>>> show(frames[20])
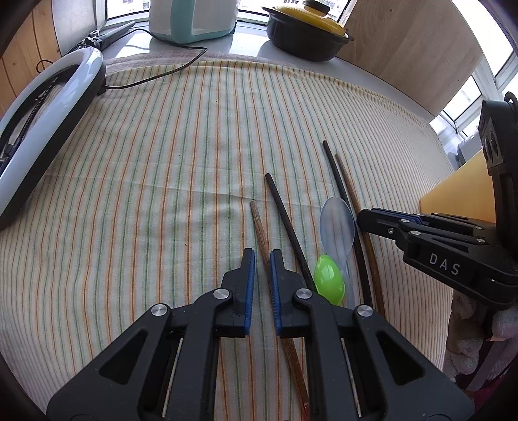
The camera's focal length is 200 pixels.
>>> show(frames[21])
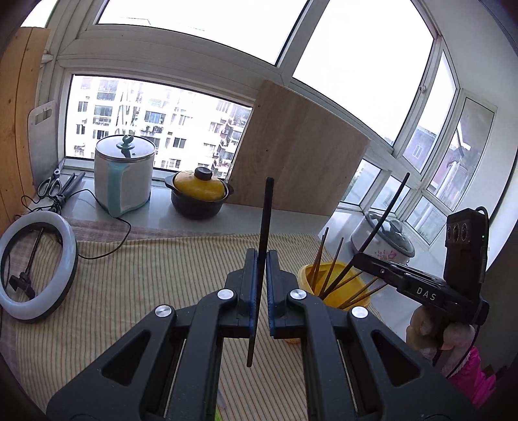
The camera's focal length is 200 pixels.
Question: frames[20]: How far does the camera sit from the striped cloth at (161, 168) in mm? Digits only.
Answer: 134

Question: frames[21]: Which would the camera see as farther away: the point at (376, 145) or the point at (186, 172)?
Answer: point at (376, 145)

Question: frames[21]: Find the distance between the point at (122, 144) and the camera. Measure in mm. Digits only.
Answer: 375

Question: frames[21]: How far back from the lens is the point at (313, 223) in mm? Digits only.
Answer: 761

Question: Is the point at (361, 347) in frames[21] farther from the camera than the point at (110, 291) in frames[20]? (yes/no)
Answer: No.

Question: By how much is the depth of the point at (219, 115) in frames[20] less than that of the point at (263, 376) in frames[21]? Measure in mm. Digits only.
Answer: 72

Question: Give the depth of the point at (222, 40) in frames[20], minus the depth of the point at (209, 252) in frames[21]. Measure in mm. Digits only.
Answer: -187

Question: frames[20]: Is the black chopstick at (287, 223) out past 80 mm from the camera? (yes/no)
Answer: Yes.

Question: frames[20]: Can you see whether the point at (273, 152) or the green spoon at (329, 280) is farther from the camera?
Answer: point at (273, 152)

